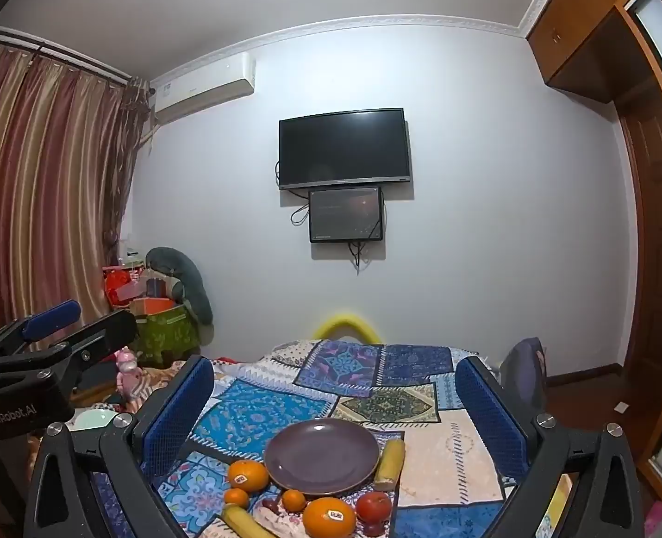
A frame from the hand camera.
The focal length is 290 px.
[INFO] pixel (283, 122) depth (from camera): 5 feet
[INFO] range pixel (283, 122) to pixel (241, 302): 4 feet
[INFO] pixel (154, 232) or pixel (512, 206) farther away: Pixel (154, 232)
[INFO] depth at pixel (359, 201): 5 feet
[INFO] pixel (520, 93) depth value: 4 feet
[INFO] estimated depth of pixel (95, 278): 5 feet
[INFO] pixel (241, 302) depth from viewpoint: 6 feet
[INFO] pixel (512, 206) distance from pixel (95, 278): 9 feet
